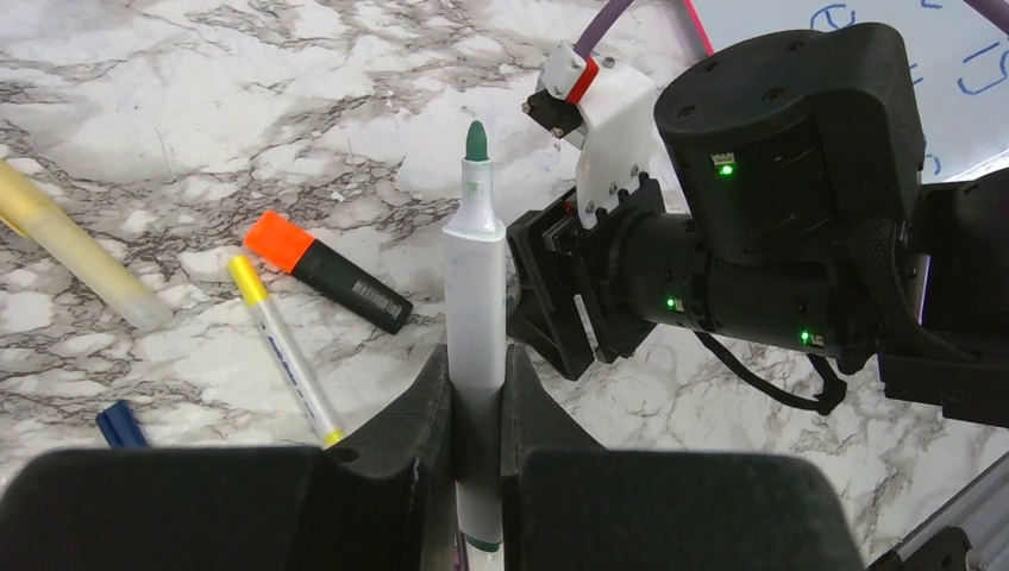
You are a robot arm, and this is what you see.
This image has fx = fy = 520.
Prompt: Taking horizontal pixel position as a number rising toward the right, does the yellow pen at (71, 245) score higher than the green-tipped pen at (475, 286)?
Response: no

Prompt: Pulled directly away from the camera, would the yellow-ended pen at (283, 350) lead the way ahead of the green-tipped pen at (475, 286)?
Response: yes

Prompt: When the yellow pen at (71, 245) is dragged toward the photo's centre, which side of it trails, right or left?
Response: left

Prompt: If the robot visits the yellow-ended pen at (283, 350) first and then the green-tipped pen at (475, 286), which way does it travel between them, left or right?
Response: right

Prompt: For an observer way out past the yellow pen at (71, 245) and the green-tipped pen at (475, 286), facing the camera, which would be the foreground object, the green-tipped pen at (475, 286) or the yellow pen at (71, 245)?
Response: the yellow pen

